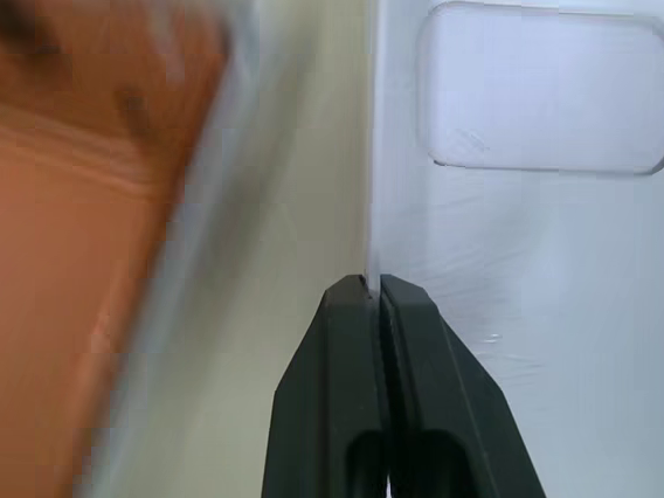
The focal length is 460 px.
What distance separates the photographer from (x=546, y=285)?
4.35 inches

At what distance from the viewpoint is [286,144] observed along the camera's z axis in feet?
0.408

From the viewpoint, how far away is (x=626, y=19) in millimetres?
121

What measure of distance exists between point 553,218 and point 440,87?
42 millimetres

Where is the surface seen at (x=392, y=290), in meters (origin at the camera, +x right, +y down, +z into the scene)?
(0.011, 0.007, 0.081)

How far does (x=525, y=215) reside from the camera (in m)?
0.112

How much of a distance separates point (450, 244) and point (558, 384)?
0.136 feet

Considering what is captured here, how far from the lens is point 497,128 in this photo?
113 mm

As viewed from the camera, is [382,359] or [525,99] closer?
[382,359]

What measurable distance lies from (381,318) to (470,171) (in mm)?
51

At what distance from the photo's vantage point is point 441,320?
7.1 centimetres

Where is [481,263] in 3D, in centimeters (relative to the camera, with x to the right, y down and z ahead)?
(3.5, 0.4, 11.0)

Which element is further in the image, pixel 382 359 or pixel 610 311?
pixel 610 311

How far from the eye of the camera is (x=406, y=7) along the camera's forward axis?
0.117m

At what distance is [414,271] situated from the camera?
108 mm

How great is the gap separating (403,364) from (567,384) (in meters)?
0.064

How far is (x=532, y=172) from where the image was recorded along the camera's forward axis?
11.3cm

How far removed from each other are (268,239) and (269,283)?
12mm

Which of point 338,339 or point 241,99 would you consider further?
point 241,99

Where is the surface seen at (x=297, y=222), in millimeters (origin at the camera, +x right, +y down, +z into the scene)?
(-9, -7, 122)

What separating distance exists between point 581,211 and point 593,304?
23 mm
